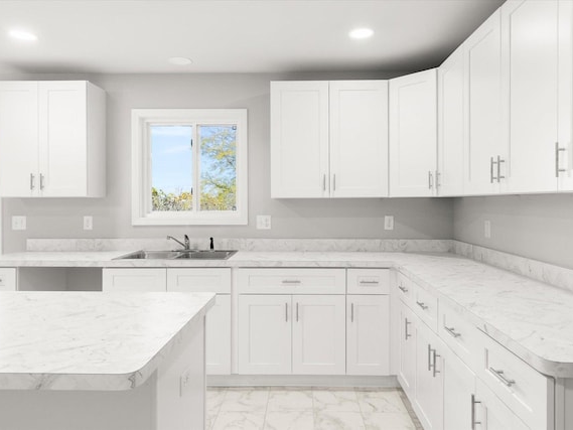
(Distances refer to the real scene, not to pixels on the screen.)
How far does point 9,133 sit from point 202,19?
1.91 metres

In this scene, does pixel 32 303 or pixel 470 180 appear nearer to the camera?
pixel 32 303

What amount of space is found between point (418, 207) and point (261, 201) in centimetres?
133

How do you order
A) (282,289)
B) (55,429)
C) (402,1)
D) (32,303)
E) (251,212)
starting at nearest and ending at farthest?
(55,429)
(32,303)
(402,1)
(282,289)
(251,212)

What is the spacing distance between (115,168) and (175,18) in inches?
62.2

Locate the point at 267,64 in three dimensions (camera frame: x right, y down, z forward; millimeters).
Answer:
(-152, -1201, 3547)

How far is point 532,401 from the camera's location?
47.6 inches

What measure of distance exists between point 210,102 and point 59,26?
4.12 ft

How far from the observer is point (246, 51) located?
326 cm

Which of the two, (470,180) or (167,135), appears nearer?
(470,180)

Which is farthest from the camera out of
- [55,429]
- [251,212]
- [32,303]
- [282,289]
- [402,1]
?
[251,212]

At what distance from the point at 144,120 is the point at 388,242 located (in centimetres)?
234

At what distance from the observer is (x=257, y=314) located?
10.3 feet

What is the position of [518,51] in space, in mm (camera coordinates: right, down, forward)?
(1006, -708, 1902)

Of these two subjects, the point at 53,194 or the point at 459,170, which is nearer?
the point at 459,170

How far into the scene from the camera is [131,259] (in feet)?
10.7

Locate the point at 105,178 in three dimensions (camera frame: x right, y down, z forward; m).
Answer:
(-1.55, -0.31, 3.82)

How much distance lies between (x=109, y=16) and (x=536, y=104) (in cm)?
240

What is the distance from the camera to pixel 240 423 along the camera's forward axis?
268 cm

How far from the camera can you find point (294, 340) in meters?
3.14

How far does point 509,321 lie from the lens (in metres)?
1.48

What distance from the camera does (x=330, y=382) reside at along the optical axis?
320 centimetres

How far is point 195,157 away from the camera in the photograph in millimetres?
3917
